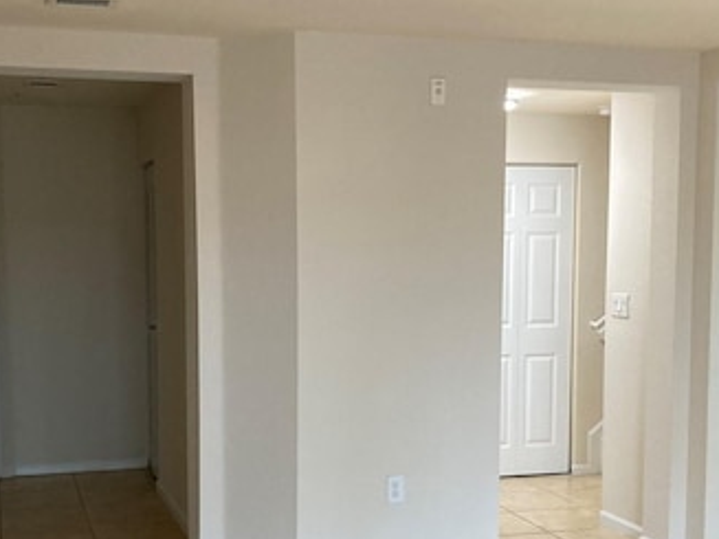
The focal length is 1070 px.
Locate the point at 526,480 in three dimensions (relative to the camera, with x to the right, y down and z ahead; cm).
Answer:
(104, 131, 661)

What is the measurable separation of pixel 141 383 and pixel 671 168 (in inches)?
148

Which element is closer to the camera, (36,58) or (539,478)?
(36,58)

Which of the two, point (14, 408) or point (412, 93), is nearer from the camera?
point (412, 93)

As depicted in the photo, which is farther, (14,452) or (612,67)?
(14,452)

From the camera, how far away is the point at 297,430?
13.9 ft

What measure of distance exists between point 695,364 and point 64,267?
397 cm

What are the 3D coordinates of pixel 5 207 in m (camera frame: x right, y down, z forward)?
(-2.19, -0.38, 6.64)

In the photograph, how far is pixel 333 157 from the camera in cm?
427

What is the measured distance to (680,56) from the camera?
4739 millimetres

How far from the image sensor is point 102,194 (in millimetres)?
6895

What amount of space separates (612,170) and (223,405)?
7.67ft

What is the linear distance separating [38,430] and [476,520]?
3.39m

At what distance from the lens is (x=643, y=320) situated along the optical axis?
16.8ft

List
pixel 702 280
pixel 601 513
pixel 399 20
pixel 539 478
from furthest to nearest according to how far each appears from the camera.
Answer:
pixel 539 478, pixel 601 513, pixel 702 280, pixel 399 20

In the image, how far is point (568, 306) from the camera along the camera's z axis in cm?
681

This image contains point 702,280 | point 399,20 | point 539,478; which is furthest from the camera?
point 539,478

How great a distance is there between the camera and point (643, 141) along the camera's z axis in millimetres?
5124

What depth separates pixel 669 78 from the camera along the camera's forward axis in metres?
4.74

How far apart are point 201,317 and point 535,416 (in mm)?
3086

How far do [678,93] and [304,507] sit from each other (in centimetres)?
240

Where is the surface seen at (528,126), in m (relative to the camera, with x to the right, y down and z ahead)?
(1.04, -0.87, 6.72)

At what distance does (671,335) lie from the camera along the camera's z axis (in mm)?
4807
